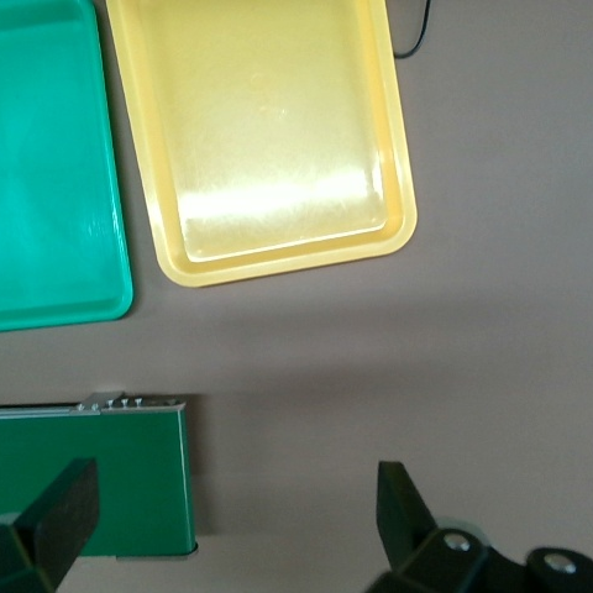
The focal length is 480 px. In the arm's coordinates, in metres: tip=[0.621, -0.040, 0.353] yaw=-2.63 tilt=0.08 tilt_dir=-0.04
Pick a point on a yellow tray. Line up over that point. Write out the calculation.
Yellow tray: pixel (266, 114)
Going straight down, the gripper lands at: (284, 330)
Gap right in the image ≈ -0.017 m
Gap up in the image ≈ 0.225 m
Image right, in the arm's axes = (cos(yaw), sin(yaw)) = (cos(-2.63), sin(-2.63)) = (-0.872, -0.490)
Image up, in the arm's axes = (-sin(yaw), cos(yaw)) = (0.490, -0.872)
Move = gap right * image right + gap up * image up = -0.017 * (-0.872, -0.490) + 0.225 * (0.490, -0.872) = (0.125, -0.188) m
Goal = tip + move = (0.621, -0.040) + (0.125, -0.188) = (0.746, -0.228) m
Length of the move = sqrt(0.125^2 + (-0.188)^2) = 0.226 m
Lined up to begin with (within 0.02 m)? 0.226 >= 0.02, so no
